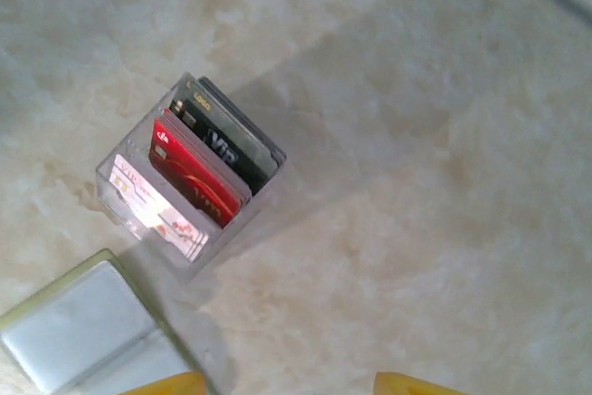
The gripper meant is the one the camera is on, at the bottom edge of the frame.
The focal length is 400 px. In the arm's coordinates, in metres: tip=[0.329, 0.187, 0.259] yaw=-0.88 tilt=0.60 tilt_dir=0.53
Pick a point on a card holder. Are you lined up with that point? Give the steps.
Card holder: at (77, 334)
Going straight down, the gripper lands at: (255, 325)
Error right in the image ~ -0.137 m
Error up in the image ~ -0.005 m
Image right, in the arm's axes = (cos(yaw), sin(yaw)) = (cos(-0.88), sin(-0.88)) = (0.637, -0.771)
Image up, in the arm's axes = (-sin(yaw), cos(yaw)) = (0.771, 0.637)
Move = error right * image right + error up * image up = -0.137 * (0.637, -0.771) + (-0.005) * (0.771, 0.637) = (-0.091, 0.102) m
New position = tip + move = (0.329, 0.187) + (-0.091, 0.102) = (0.238, 0.289) m
Length of the move = sqrt((-0.091)**2 + 0.102**2) = 0.137 m
Lined up (within 0.02 m)? 0.137 >= 0.02, so no
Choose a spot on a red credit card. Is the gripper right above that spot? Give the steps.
Red credit card: at (196, 177)
Going straight down, the gripper lands at: (255, 325)
Error right in the image ~ -0.044 m
Error up in the image ~ 0.108 m
Image right, in the arm's axes = (cos(yaw), sin(yaw)) = (cos(-0.88), sin(-0.88)) = (0.637, -0.771)
Image up, in the arm's axes = (-sin(yaw), cos(yaw)) = (0.771, 0.637)
Move = error right * image right + error up * image up = -0.044 * (0.637, -0.771) + 0.108 * (0.771, 0.637) = (0.055, 0.103) m
New position = tip + move = (0.329, 0.187) + (0.055, 0.103) = (0.384, 0.290) m
Length of the move = sqrt(0.055**2 + 0.103**2) = 0.117 m
Lined up (within 0.02 m)? 0.117 >= 0.02, so no
